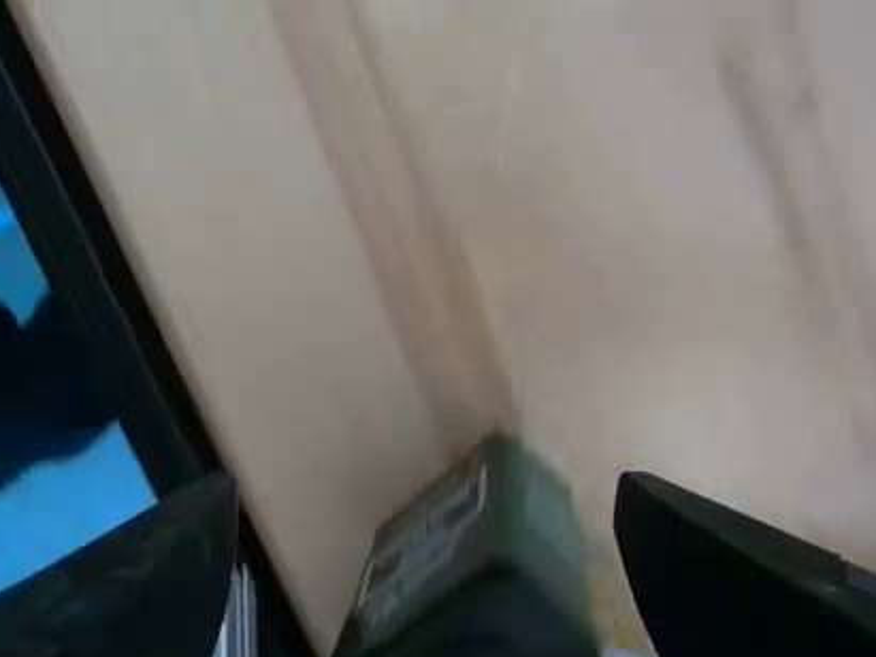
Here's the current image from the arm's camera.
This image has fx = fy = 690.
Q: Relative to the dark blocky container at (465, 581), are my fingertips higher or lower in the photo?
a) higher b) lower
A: a
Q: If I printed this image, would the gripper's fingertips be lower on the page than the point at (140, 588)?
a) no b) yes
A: a
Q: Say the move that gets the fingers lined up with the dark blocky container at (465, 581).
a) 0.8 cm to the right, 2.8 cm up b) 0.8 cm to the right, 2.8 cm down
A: b
